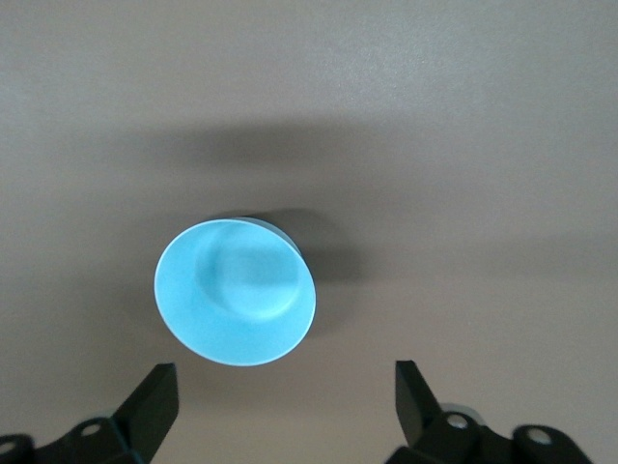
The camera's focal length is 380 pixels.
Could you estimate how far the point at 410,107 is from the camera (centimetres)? 26.3
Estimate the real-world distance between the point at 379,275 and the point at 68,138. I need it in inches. 10.6
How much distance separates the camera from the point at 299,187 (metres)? 0.287
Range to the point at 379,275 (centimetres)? 30.6
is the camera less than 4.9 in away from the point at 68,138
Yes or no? No
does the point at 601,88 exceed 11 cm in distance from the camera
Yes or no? Yes
